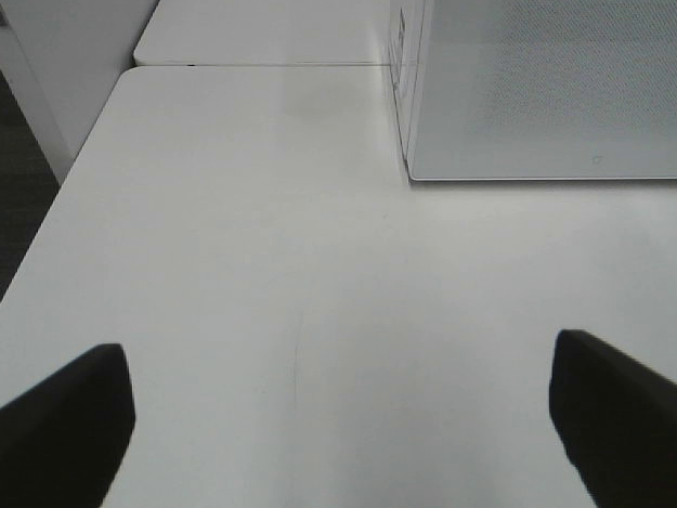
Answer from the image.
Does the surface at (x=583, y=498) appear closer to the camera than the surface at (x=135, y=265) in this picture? Yes.
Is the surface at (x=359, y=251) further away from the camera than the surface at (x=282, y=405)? Yes.
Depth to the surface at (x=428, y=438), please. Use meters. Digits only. 0.366
